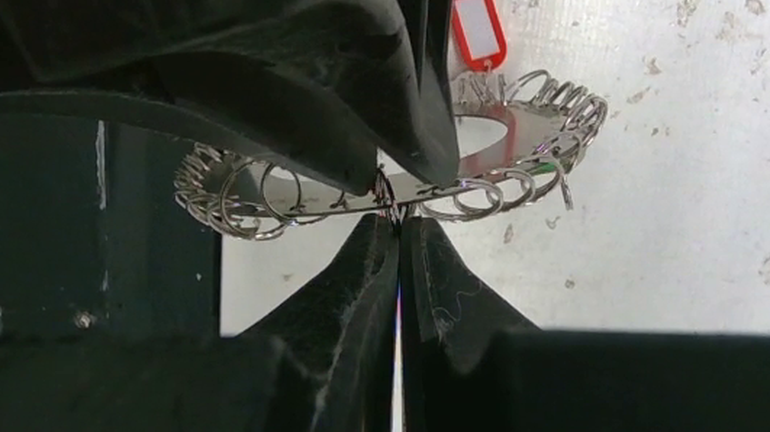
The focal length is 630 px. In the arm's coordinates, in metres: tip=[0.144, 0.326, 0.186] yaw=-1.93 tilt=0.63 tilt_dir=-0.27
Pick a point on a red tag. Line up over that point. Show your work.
Red tag: at (476, 21)
Going straight down, the gripper lands at: (425, 98)
Offset right in the image ≈ 0.025 m
Offset up in the image ≈ 0.039 m
Image right, in the arm's axes = (cos(yaw), sin(yaw)) = (cos(-1.93), sin(-1.93)) = (-0.352, -0.936)
Image up, in the arm's axes = (-sin(yaw), cos(yaw)) = (0.936, -0.352)
Move = offset right × image right + offset up × image up = 0.025 × (-0.352, -0.936) + 0.039 × (0.936, -0.352) = (0.028, -0.037) m
Goal = tip + move = (0.144, 0.326) + (0.028, -0.037) = (0.172, 0.289) m
Length of the move = √(0.028² + (-0.037)²) = 0.046 m
Lined up before the move (within 0.02 m)? 0.046 ≥ 0.02, so no
